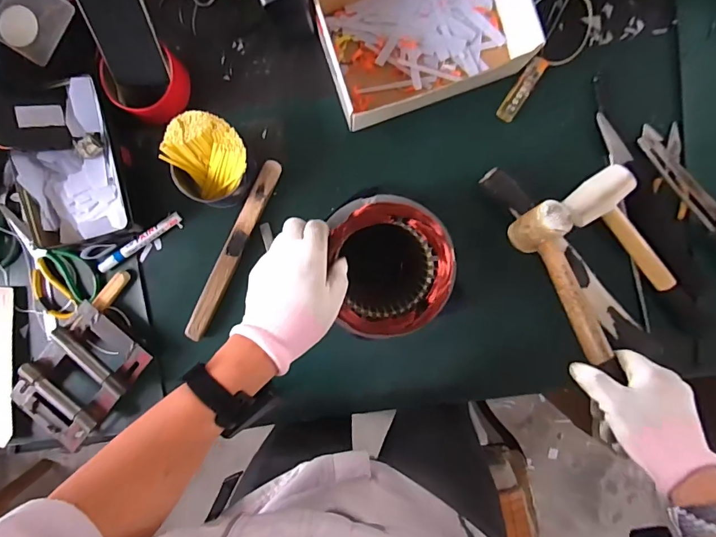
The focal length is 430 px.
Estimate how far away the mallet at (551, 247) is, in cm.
47.4
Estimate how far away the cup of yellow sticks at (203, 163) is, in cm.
57.0
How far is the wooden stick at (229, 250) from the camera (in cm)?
62.1
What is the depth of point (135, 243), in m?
0.63
